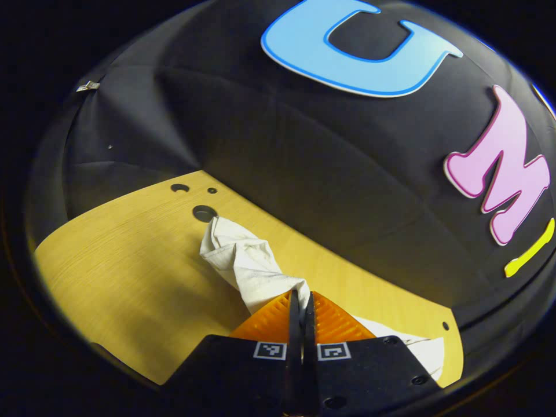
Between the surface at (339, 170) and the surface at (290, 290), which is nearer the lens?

the surface at (290, 290)

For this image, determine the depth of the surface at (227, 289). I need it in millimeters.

251 millimeters

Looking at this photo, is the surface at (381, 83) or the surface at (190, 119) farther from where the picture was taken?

the surface at (190, 119)

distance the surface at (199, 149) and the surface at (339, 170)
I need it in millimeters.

335 millimeters

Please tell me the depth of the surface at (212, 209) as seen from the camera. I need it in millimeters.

406 millimeters

